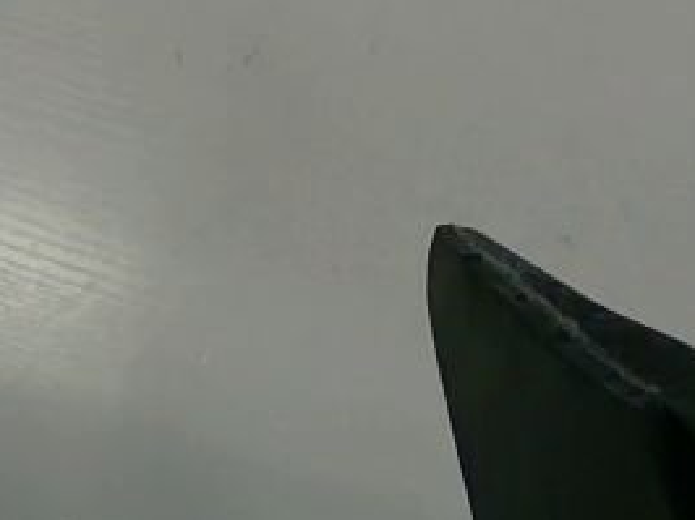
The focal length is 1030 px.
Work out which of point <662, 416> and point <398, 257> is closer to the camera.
point <662, 416>
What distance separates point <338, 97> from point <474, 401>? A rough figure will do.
27 cm
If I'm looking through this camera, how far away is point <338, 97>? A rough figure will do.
39 cm
